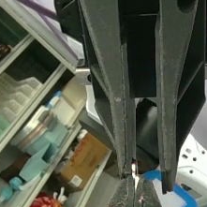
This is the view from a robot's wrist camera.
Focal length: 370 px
Depth to the point at column 80, row 157, please.
1) 58.2 cm 2) 155.3 cm 3) 253.8 cm 4) 95.0 cm
3)
How far off is the point at column 63, row 195 from whoever took this picture?
1) 464.9 cm 2) 233.1 cm
2)
how far between the point at column 201, row 168 and the point at column 80, row 157
1) 298.3 cm 2) 429.8 cm 3) 207.0 cm 4) 619.2 cm
3)
How far off is the point at column 206, row 112 from whoever took this picture?
1) 38.8 cm 2) 80.2 cm
2)
In this picture, how far from the camera is the point at column 45, row 4?
1) 77.7 cm 2) 51.3 cm
1)
Roughly how much farther back than the point at column 198, row 48 is the point at column 201, row 168?
1) 153.2 cm 2) 90.6 cm 3) 31.7 cm 4) 53.6 cm
3)
